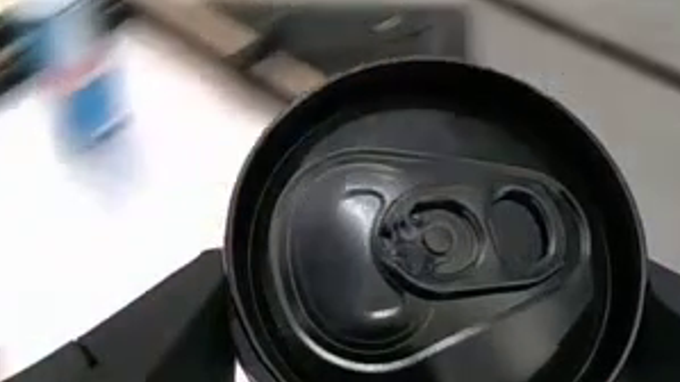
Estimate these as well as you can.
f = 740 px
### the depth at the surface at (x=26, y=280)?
Approx. 52.8 centimetres.

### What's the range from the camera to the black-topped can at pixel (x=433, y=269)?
Approx. 9.9 centimetres.

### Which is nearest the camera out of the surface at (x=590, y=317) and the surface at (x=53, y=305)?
The surface at (x=590, y=317).

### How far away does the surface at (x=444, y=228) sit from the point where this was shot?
Approx. 10.2 centimetres.

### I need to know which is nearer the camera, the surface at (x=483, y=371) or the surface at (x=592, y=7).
The surface at (x=483, y=371).

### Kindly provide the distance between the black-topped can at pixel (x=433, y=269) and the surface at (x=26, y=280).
Approx. 49.1 centimetres.

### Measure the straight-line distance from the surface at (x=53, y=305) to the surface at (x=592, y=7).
Approx. 199.7 centimetres.

